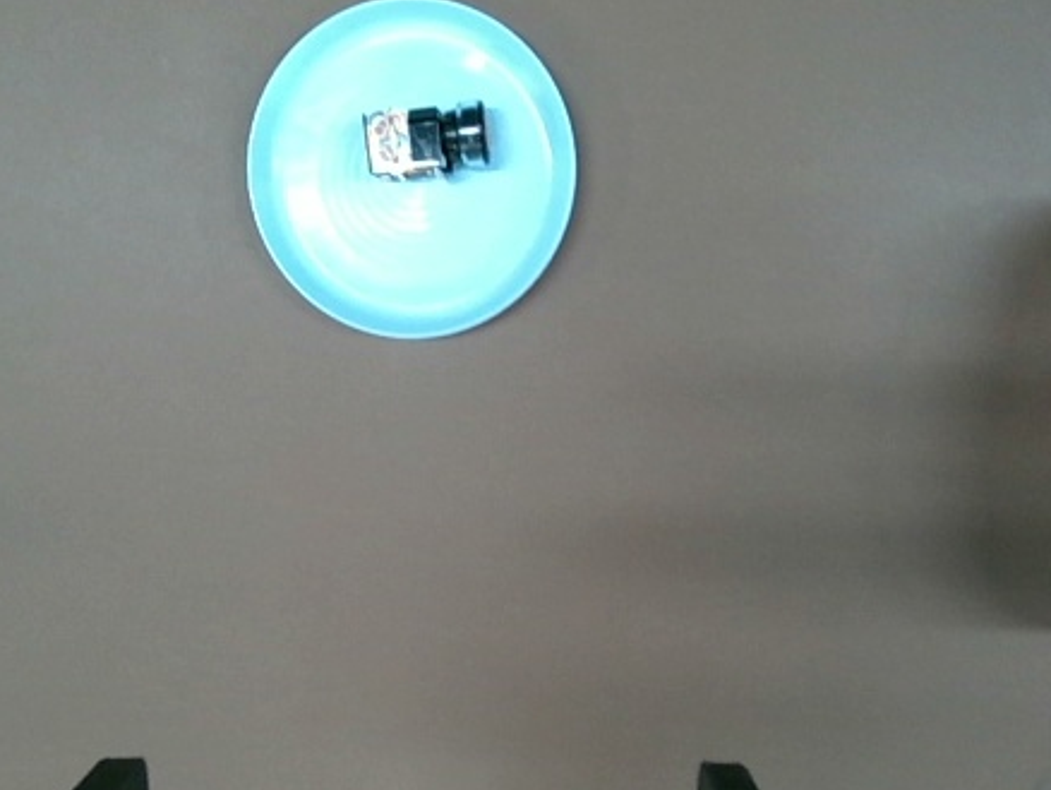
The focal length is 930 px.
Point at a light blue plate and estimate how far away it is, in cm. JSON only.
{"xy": [423, 258], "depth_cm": 54.1}
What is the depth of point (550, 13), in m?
0.517
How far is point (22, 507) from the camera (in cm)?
58.8
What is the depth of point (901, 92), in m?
0.516
